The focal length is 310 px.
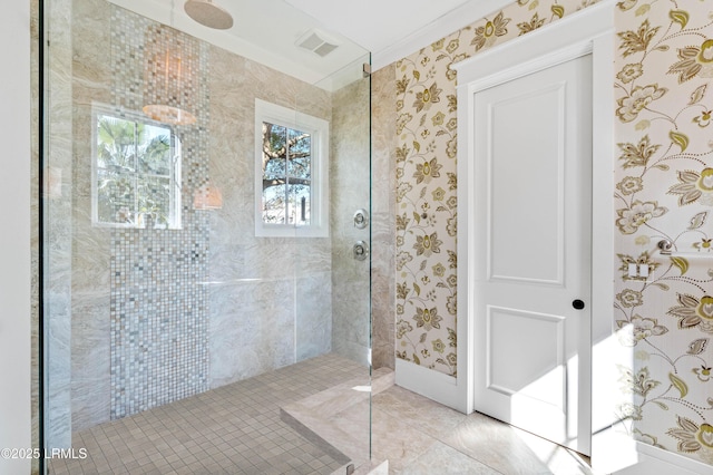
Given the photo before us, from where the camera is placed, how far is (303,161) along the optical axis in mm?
2137

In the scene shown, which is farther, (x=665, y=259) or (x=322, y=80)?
(x=322, y=80)

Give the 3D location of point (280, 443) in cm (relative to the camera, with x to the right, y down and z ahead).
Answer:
(-37, 100, 152)

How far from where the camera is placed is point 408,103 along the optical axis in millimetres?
2463

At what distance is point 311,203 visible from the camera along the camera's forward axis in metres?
2.15

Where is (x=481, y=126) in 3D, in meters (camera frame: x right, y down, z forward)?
(0.84, -0.74, 2.07)

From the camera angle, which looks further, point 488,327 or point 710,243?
point 488,327

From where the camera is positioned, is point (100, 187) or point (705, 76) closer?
point (705, 76)

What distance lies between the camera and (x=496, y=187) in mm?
2006

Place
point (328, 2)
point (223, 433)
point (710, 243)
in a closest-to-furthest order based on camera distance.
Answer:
point (710, 243) → point (223, 433) → point (328, 2)

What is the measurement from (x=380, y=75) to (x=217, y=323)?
235 cm

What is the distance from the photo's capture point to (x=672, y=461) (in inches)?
53.9

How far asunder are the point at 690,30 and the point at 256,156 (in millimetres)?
2301

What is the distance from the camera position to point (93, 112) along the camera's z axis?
1.57 metres

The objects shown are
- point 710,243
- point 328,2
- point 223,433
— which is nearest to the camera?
point 710,243

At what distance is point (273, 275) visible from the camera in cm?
224

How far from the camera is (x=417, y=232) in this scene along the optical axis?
2.40 m

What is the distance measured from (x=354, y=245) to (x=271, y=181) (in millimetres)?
752

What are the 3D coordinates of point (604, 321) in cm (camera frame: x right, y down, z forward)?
(123, 42, 154)

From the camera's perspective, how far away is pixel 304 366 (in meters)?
2.07

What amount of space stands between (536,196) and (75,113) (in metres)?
2.47

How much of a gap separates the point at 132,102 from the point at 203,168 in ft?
1.58

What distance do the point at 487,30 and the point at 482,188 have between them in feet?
3.27
